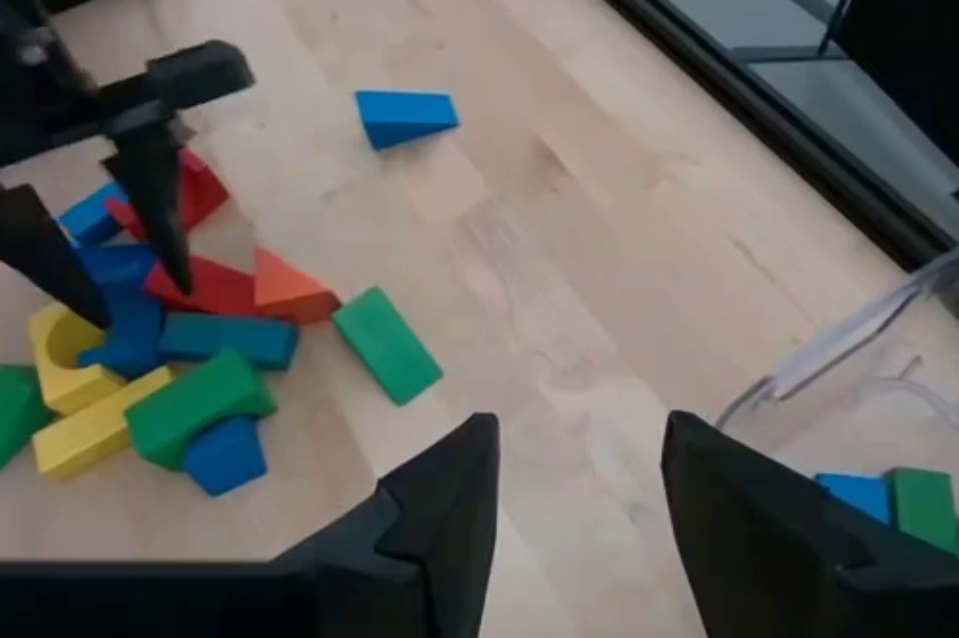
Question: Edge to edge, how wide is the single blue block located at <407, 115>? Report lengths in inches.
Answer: 1.3 inches

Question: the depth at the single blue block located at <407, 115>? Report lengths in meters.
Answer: 0.398 meters

